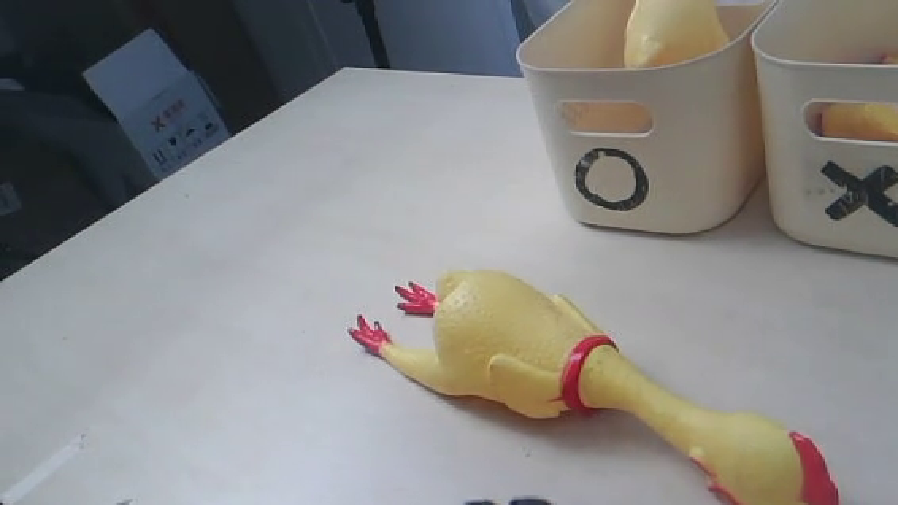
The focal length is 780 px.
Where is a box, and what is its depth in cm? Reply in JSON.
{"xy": [156, 99], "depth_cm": 164.4}
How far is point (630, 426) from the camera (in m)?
0.480
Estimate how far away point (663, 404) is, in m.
0.432
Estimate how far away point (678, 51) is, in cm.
58.4
